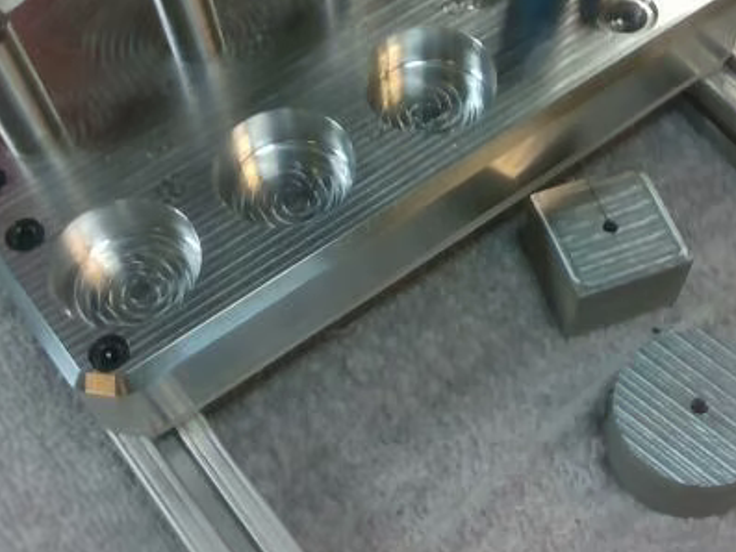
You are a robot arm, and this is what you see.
The depth of the spot at pixel (x=290, y=234) is 32.1 cm.
In camera coordinates, the spot at pixel (x=408, y=452) has a depth of 34.5 cm.
The spot at pixel (x=410, y=514) is at a depth of 33.6 cm.
Seen from the camera, the spot at pixel (x=260, y=362) lies at a depth of 33.5 cm.
The spot at pixel (x=670, y=156) lies at roughly 39.2 cm from the camera.
The z-distance from the camera to the spot at pixel (x=121, y=165) is 33.5 cm.
